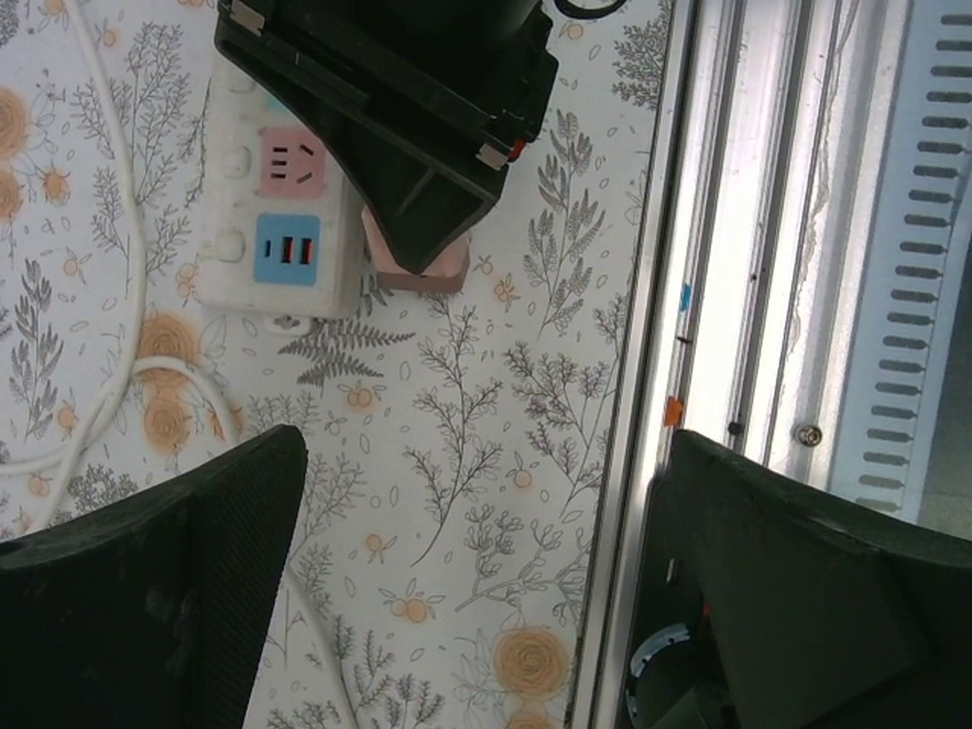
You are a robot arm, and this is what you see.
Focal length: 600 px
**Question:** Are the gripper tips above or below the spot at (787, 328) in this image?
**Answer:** Below.

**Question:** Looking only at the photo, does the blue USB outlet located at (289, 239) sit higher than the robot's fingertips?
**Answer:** Yes.

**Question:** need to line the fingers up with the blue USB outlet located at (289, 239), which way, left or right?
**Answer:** Left.

